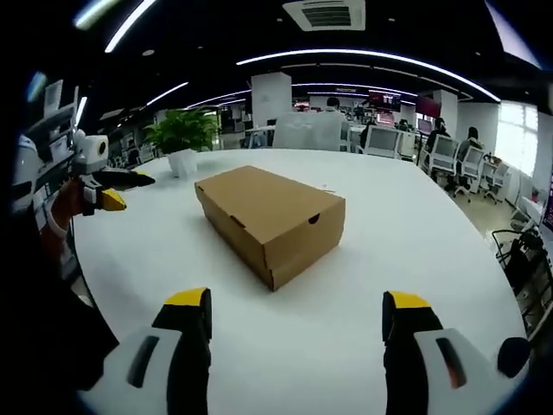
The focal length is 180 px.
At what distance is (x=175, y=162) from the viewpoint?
69.9 cm

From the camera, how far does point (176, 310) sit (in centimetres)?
6.9

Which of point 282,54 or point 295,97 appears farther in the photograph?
point 295,97

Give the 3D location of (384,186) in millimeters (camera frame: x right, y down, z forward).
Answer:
(321, -82, 555)

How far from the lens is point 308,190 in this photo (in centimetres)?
30.6

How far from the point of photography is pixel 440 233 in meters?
0.321

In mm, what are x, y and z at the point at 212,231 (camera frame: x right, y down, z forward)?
(-169, 45, 369)

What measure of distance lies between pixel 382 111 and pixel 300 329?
368.9cm

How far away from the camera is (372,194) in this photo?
1.633 feet

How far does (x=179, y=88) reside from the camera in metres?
3.518

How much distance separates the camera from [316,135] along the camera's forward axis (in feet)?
3.615

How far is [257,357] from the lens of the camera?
152 millimetres

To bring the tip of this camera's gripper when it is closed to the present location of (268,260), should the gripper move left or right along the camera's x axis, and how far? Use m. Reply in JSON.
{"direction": "left", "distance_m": 0.036}

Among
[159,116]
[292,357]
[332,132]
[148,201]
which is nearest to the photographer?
[292,357]

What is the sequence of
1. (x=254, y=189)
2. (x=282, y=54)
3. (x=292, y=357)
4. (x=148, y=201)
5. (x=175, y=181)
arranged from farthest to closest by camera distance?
(x=282, y=54) → (x=175, y=181) → (x=148, y=201) → (x=254, y=189) → (x=292, y=357)

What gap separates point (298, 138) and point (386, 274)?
1.068 m

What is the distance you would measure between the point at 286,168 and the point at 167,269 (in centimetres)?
58.5

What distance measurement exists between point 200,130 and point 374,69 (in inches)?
226.89

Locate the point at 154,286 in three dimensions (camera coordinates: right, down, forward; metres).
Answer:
(-0.232, 0.130, 0.226)

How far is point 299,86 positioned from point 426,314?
6.435 metres

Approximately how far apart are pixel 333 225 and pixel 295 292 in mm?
117

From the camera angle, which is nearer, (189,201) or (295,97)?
(189,201)

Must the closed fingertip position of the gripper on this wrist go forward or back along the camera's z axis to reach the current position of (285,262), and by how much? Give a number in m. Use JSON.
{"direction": "forward", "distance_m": 0.098}

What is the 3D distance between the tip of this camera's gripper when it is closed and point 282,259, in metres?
0.094

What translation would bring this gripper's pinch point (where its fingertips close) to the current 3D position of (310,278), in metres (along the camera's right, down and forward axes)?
(0.020, 0.047, 0.129)

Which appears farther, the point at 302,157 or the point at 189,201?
the point at 302,157

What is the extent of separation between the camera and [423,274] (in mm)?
233
